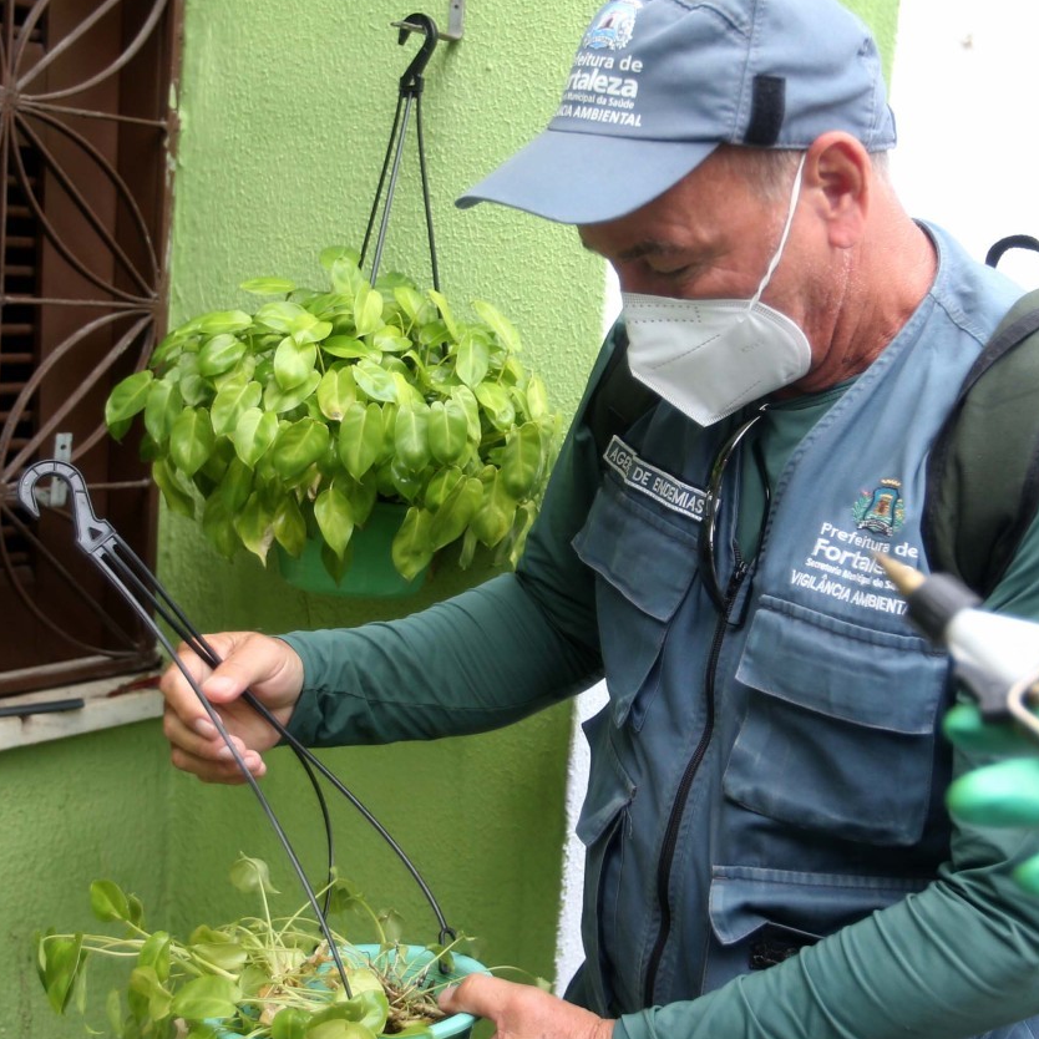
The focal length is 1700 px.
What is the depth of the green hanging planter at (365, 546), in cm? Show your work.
Edge pixels: (281, 572), (425, 572)
Physical span ≈ 18.7 cm
Span in pixels = 425 − 281 = 144 px
Distance from the camera = focal length × physical span / span in pixels = 1700 × 18.7 / 144 = 220.8 cm
